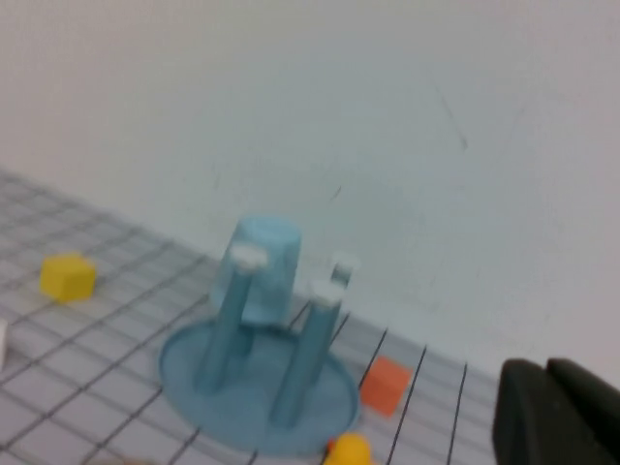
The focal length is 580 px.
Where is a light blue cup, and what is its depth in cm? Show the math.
Location: (276, 234)
Edges: (242, 318), (281, 218)
Span in the image = √((281 - 242)² + (318 - 218)²) = 107 px
Physical span ≈ 8.5 cm
Distance = focal length × physical span / span in the image = 580 × 8.5 / 107 = 46.1 cm
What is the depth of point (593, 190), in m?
0.51
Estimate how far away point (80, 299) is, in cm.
50.8
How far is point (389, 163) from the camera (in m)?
0.56
